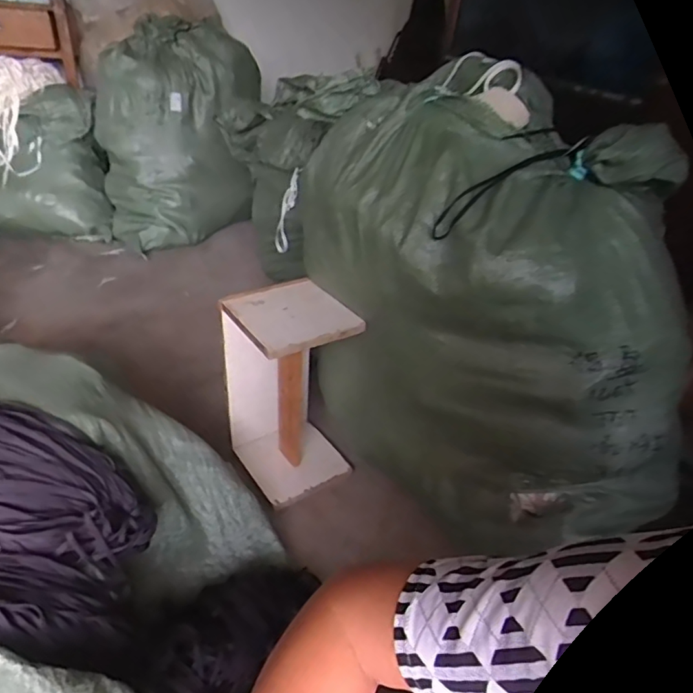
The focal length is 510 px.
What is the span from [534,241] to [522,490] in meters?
0.435

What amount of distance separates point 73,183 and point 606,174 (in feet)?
7.148

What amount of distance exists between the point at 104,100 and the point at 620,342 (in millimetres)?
2277

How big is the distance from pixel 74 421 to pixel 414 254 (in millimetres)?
585

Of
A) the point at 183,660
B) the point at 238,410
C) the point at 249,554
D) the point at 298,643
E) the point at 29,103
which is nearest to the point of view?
the point at 298,643

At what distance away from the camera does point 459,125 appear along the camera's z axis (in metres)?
0.844

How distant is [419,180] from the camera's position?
0.824 metres

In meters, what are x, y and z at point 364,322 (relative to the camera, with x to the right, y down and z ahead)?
(0.036, -0.047, 1.000)

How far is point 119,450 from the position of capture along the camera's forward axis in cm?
82.9

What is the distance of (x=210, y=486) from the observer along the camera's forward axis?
98.1 centimetres

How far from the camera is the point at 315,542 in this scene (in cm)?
109.8

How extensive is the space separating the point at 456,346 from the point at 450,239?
0.565ft

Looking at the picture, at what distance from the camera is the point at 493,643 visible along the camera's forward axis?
250mm

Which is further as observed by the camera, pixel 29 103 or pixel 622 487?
pixel 29 103

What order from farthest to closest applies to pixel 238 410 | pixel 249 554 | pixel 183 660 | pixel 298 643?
pixel 238 410, pixel 249 554, pixel 183 660, pixel 298 643

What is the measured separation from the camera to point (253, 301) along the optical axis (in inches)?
41.47

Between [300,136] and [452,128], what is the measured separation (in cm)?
73.0

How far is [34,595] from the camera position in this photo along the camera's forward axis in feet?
2.012

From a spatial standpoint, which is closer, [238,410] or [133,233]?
[238,410]

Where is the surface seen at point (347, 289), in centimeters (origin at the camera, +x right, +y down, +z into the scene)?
(0.2, -11.0, 99.5)

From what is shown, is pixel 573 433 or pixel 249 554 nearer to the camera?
pixel 573 433

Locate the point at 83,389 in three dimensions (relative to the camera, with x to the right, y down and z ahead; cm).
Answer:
(-43.3, 7.1, 83.4)

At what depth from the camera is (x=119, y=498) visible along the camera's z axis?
29.01 inches
